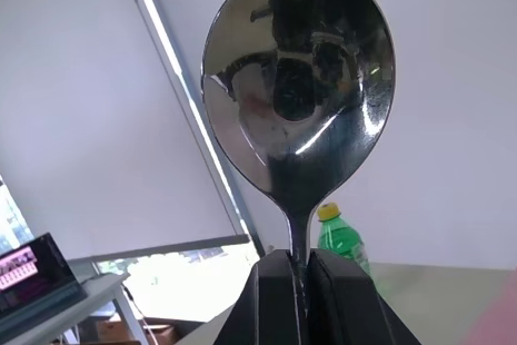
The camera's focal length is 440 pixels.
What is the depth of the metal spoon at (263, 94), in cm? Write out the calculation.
Actual size: about 4.7 cm
Edge pixels: (204, 62), (369, 151)
Apparent size = sqrt((369 - 204)^2 + (151 - 62)^2) = 187 px
Depth = focal length * actual size / apparent size = 440 * 4.7 / 187 = 11.1 cm
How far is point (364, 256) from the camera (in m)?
0.570
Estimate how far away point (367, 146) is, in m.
0.107
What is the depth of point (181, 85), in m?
1.081
